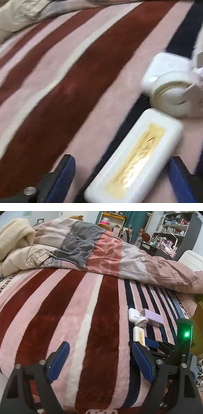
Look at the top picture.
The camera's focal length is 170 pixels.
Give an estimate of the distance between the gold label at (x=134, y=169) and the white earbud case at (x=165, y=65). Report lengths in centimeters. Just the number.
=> 10
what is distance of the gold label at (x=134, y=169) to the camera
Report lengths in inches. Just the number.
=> 4
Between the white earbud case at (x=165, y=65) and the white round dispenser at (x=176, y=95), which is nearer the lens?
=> white round dispenser
